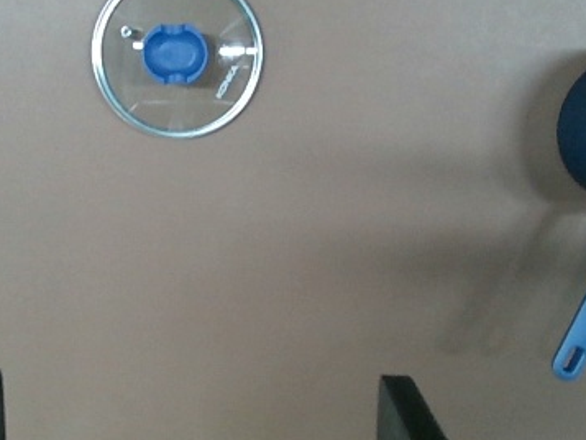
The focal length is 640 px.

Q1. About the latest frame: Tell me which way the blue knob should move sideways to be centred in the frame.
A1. Right.

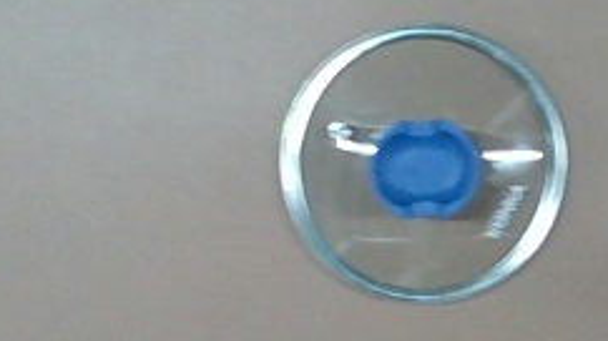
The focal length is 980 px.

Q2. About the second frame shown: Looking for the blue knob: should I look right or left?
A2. Right.

